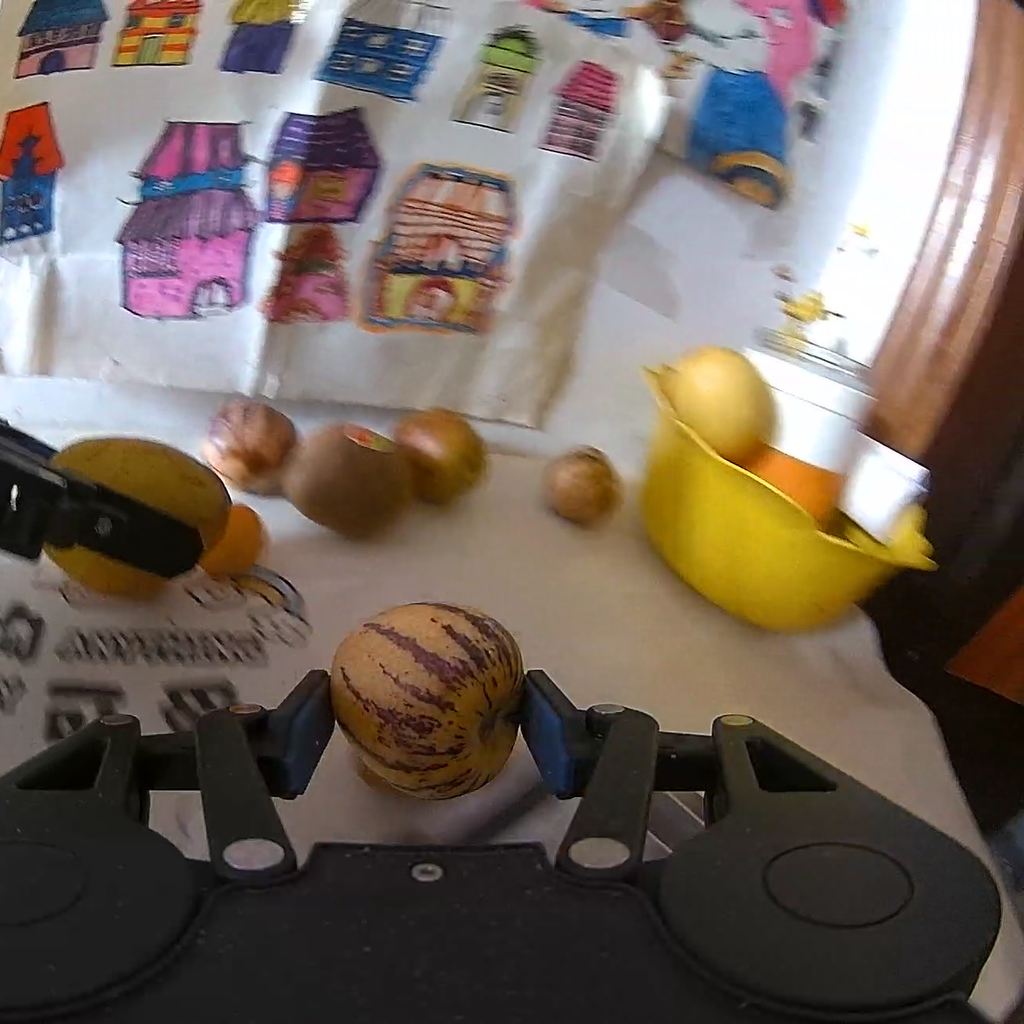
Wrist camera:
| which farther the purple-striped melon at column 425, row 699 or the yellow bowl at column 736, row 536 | the yellow bowl |
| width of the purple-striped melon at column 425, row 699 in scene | 0.043 m |
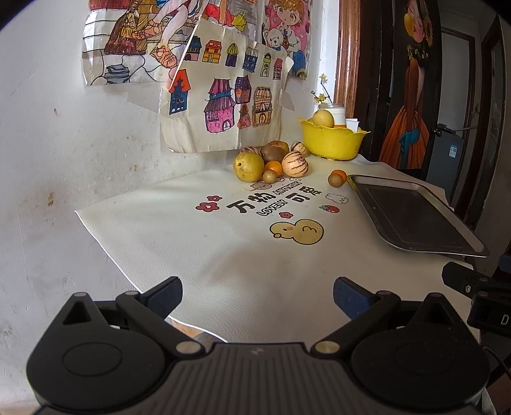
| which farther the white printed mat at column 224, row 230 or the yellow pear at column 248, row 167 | the yellow pear |
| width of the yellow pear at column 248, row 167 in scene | 0.054 m |
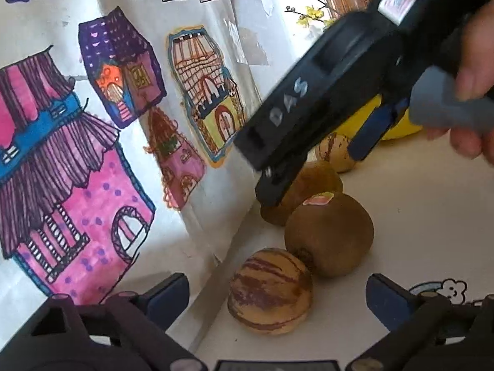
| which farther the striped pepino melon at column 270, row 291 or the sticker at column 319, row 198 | the sticker |
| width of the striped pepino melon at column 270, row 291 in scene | 0.046 m |
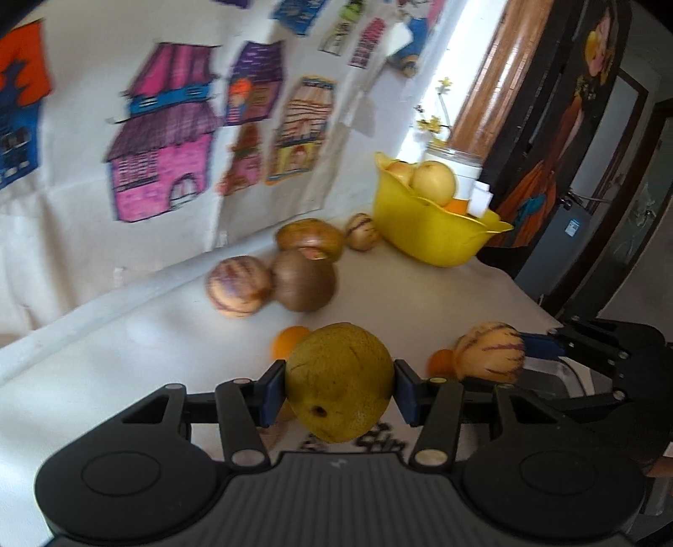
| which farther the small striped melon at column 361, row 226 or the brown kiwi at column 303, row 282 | the small striped melon |
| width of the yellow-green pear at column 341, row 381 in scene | 0.050 m |
